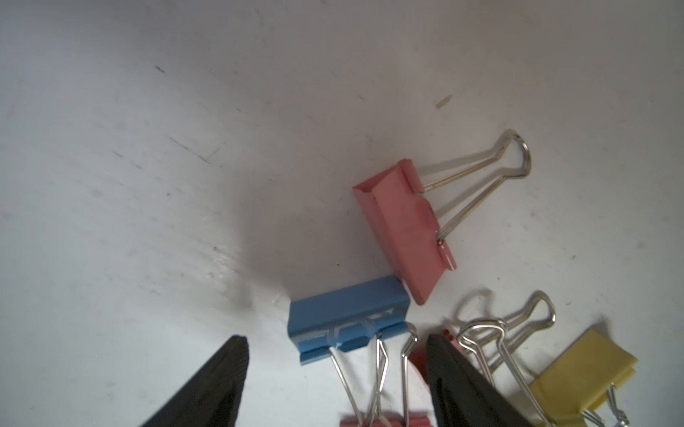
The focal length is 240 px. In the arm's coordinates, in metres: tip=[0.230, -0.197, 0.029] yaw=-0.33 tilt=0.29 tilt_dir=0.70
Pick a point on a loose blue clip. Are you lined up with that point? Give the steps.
Loose blue clip: pixel (347, 317)
Spot straight below the gripper: (336, 332)
Gap right in the picture ≈ 0.005 m
Gap up in the picture ≈ 0.005 m
Picture right, in the arm's axes = (cos(yaw), sin(yaw)) = (cos(-0.33), sin(-0.33)) = (0.946, -0.324)
Picture up, in the arm's axes = (-sin(yaw), cos(yaw)) = (0.324, 0.946)
Move = gap right · picture right + gap up · picture up = 0.005 · (0.946, -0.324) + 0.005 · (0.324, 0.946) = (0.006, 0.003) m
Goal = tip + move = (0.230, -0.197) + (0.006, 0.003) = (0.236, -0.194) m
Length of the move = √(0.006² + 0.003²) = 0.007 m
Lined up (within 0.02 m)? 0.007 < 0.02, so yes
